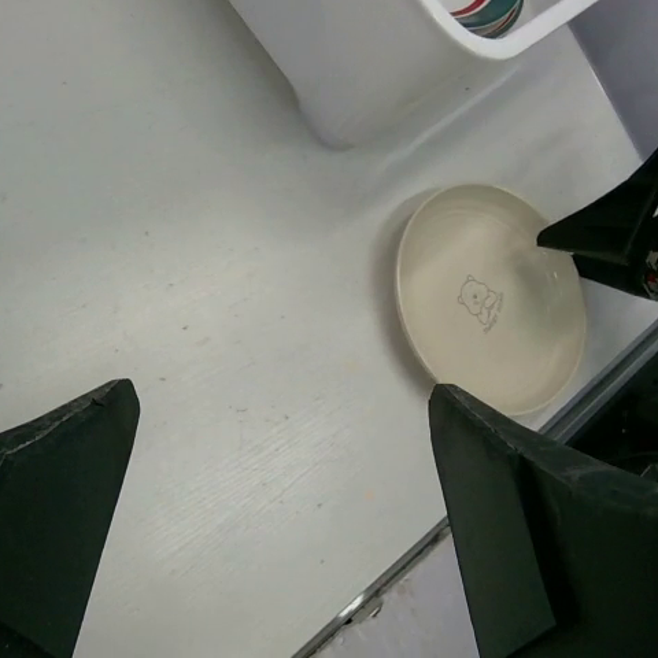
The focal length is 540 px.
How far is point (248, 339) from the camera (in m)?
0.38
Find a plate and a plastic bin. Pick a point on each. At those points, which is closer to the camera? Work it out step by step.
Plate: pixel (491, 302), depth ≈ 46.7 cm
Plastic bin: pixel (362, 62), depth ≈ 33.5 cm
Comparison: 33.5 < 46.7
Answer: plastic bin
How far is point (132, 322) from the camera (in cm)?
34.9
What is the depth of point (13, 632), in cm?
9.0
